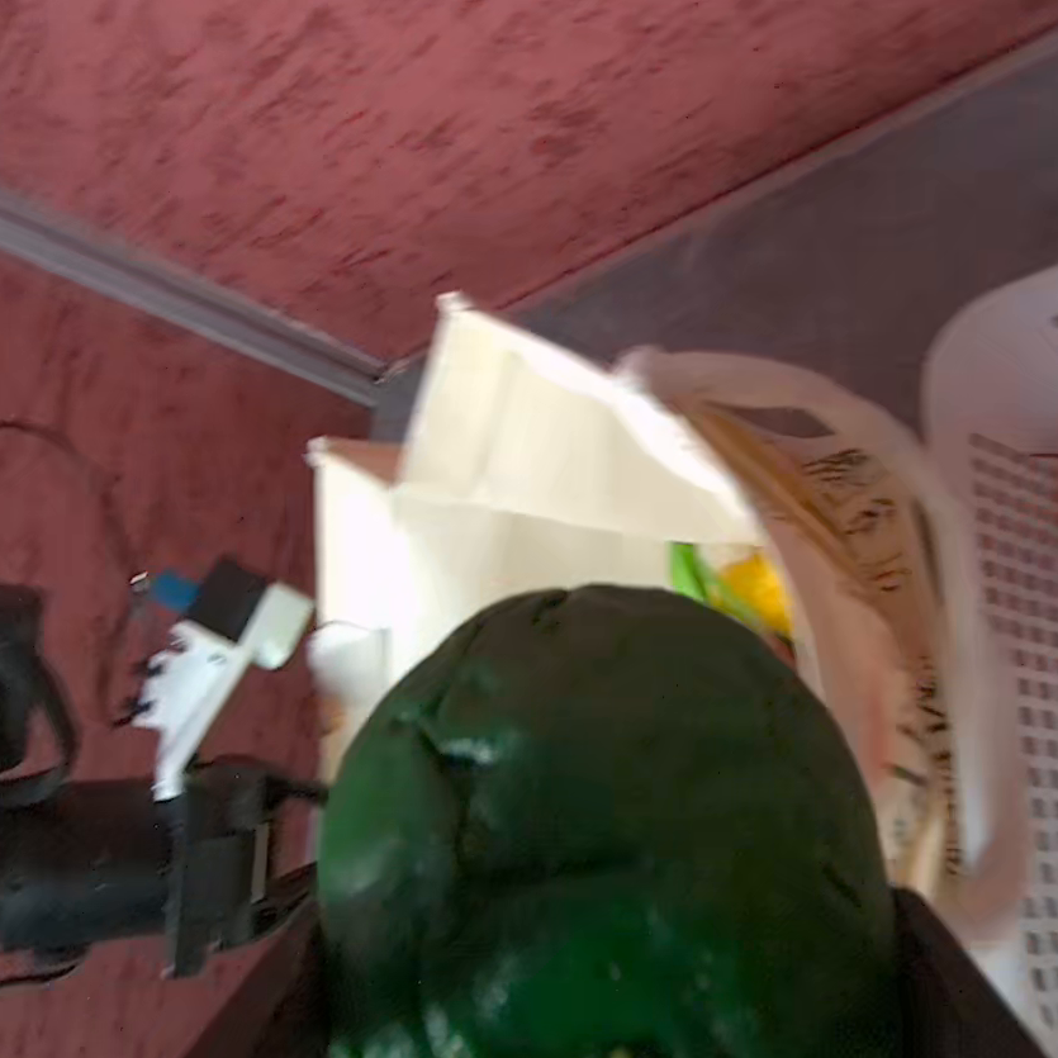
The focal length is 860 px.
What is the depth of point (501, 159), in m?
0.642
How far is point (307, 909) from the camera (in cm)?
9.1
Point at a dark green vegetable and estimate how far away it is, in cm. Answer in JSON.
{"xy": [607, 843], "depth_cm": 7.3}
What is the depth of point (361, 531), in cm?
36.7
